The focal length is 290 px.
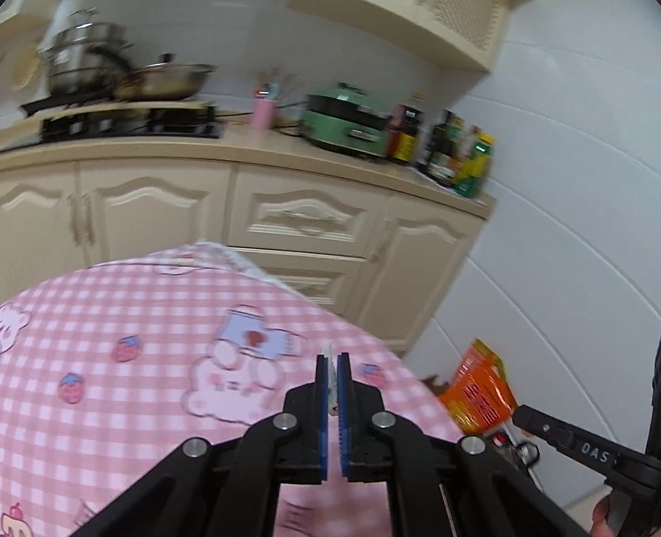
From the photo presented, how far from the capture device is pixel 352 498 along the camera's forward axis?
155mm

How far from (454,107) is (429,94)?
0.18m

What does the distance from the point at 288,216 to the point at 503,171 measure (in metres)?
0.74

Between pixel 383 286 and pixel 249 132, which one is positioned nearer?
pixel 249 132

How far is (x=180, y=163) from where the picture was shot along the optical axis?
555 millimetres

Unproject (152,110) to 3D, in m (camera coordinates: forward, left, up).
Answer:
(0.683, 0.552, 0.510)

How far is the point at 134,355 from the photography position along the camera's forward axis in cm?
20.0

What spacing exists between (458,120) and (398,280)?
2.031 ft

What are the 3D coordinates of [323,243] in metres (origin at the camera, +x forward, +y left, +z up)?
(0.792, 0.020, 0.068)

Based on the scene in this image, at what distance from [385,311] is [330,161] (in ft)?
1.95

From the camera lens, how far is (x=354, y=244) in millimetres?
820

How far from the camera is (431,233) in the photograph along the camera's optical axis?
87.5cm

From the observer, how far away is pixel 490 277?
0.88 meters

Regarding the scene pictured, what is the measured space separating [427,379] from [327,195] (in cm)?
74.6

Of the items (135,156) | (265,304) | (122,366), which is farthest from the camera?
(135,156)

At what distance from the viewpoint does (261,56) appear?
0.88m

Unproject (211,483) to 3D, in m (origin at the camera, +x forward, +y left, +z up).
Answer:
(0.054, 0.031, -0.055)

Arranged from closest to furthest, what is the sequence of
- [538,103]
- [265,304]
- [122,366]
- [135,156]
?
1. [122,366]
2. [265,304]
3. [135,156]
4. [538,103]

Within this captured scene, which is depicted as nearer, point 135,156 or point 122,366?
point 122,366

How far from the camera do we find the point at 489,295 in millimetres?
877

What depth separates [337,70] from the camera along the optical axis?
1.00 metres

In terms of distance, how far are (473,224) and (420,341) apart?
560mm

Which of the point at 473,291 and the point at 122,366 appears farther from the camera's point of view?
the point at 473,291
